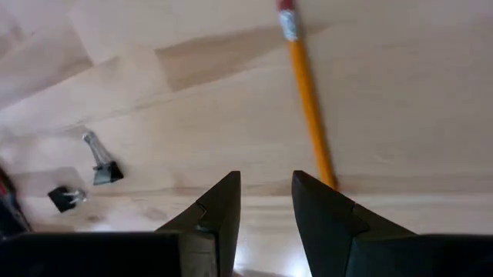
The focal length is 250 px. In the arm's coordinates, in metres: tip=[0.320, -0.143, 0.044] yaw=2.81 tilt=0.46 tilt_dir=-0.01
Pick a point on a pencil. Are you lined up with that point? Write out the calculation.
Pencil: pixel (308, 108)
Going straight down, the gripper lands at: (305, 130)
Offset right in the image ≈ 0.001 m
Offset up in the image ≈ 0.015 m
Image right, in the arm's axes = (cos(yaw), sin(yaw)) = (cos(2.81), sin(2.81)) = (-0.946, 0.326)
Image up, in the arm's axes = (-sin(yaw), cos(yaw)) = (-0.326, -0.946)
Move = offset right * image right + offset up * image up = 0.001 * (-0.946, 0.326) + 0.015 * (-0.326, -0.946) = (-0.006, -0.014) m
New position = tip + move = (0.320, -0.143) + (-0.006, -0.014) = (0.314, -0.157) m
Distance to move = sqrt((-0.006)^2 + (-0.014)^2) = 0.015 m
Lined up (within 0.02 m)? 0.015 < 0.02, so yes
